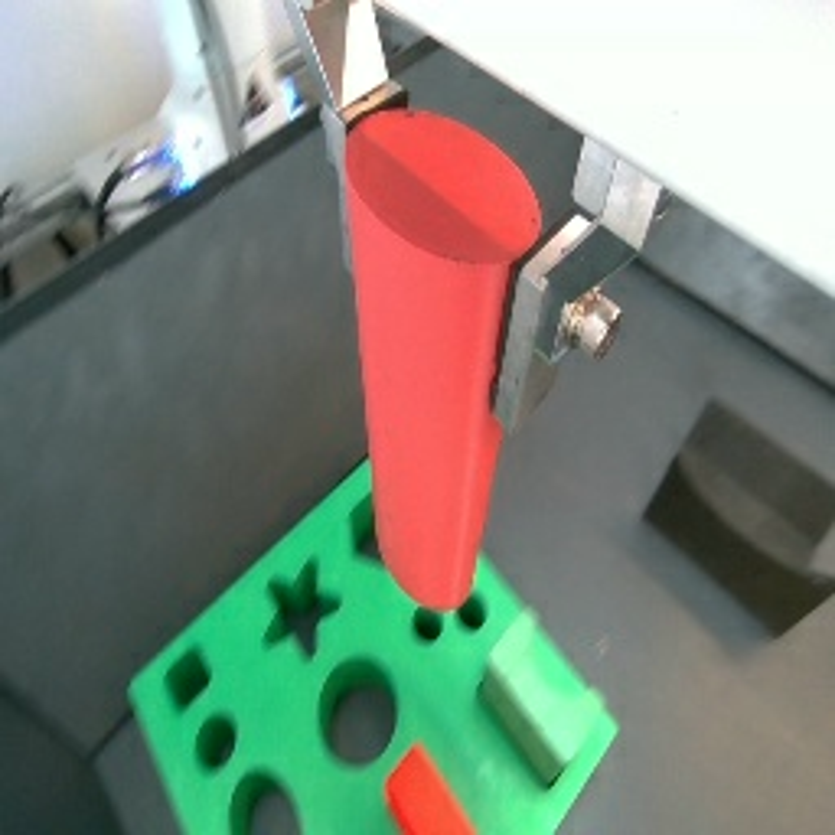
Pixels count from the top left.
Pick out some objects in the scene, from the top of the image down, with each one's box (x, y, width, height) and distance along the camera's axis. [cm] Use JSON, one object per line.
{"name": "red block", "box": [346, 111, 195, 499], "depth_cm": 11.9}
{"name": "black block", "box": [646, 401, 189, 232], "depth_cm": 44.6}
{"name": "green board with holes", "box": [130, 463, 486, 372], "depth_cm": 34.2}
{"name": "light green block", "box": [479, 610, 128, 176], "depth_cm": 28.2}
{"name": "red block", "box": [385, 744, 91, 91], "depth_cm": 26.3}

